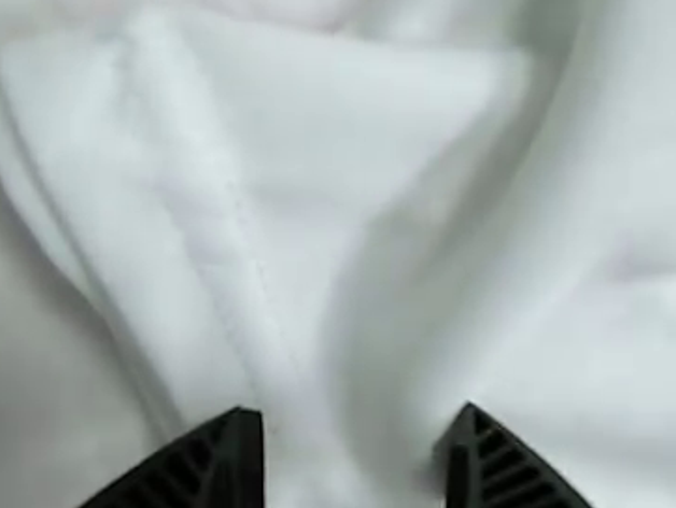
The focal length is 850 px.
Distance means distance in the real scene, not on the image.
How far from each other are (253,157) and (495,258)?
41mm

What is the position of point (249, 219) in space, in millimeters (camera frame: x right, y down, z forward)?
(-14, -5, 129)

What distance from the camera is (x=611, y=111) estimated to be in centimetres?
12.7

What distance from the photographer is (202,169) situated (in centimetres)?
12.4

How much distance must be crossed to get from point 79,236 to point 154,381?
2.6 cm

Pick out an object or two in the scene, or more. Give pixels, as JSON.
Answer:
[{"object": "shirt", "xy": [267, 111]}]

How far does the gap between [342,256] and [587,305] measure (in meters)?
0.04

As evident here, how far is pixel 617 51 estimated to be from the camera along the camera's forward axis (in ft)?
0.41

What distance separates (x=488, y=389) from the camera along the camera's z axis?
0.474 ft

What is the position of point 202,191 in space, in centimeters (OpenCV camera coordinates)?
(-2.0, -0.9, 12.5)

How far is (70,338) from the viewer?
0.433ft

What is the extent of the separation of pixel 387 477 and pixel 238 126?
0.07m

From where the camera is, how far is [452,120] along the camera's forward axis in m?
0.13

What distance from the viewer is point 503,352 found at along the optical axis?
0.14 meters

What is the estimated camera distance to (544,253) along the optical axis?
0.13 m
